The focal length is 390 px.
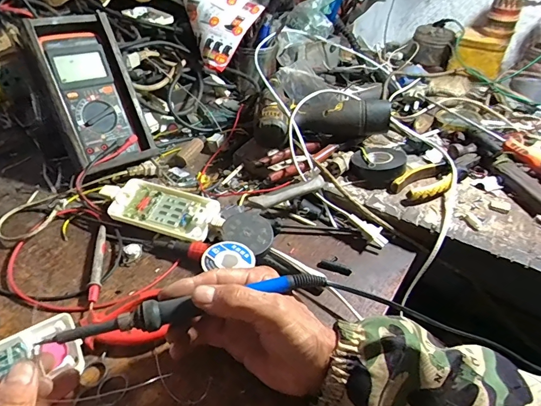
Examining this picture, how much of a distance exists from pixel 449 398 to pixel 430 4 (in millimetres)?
982

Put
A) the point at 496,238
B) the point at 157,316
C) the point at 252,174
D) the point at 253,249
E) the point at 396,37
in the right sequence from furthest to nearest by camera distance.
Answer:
the point at 396,37 > the point at 252,174 > the point at 496,238 > the point at 253,249 > the point at 157,316

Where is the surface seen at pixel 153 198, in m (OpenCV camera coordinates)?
(-0.146, -0.006, 0.487)

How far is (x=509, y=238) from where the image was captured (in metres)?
0.467

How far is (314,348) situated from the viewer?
0.291m

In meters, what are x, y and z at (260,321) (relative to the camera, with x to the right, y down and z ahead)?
(-0.007, 0.086, 0.283)

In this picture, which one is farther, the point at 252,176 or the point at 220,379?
the point at 252,176

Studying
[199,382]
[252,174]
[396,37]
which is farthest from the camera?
[396,37]

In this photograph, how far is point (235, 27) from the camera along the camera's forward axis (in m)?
0.680

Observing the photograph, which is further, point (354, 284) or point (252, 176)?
point (252, 176)

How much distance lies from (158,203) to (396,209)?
30.0cm

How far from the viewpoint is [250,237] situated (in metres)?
0.431

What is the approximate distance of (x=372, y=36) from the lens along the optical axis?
3.482 ft

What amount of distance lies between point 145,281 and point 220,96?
44.3cm

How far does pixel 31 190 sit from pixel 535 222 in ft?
2.150

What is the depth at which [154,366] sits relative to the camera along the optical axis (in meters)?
0.348

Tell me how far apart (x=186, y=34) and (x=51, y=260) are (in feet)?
1.588

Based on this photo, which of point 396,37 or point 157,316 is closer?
point 157,316

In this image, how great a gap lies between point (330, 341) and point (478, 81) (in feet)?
2.301

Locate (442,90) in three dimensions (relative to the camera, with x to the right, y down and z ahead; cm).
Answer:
(32.2, -21.1, 72.9)

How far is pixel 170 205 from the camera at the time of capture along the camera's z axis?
18.86 inches

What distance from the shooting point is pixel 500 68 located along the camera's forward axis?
2.776 feet

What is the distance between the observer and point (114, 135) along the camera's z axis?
1.789 ft
